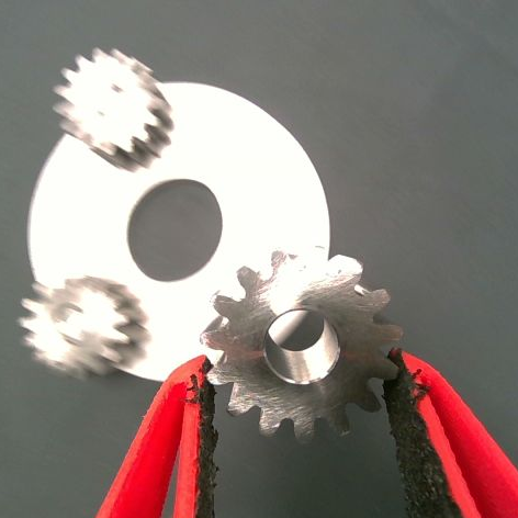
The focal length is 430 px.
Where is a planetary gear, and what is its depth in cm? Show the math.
Position in the image: (85, 328)
Edge pixels: (28, 332), (142, 320)
Size in the image = √((142 - 28)² + (332 - 320)²) = 115 px
Physical size ≈ 4.6 cm
Depth = focal length × physical size / size in the image = 430 × 4.6 / 115 = 17.2 cm
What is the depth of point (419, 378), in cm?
8.1
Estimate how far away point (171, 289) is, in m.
0.193
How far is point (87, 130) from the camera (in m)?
0.175
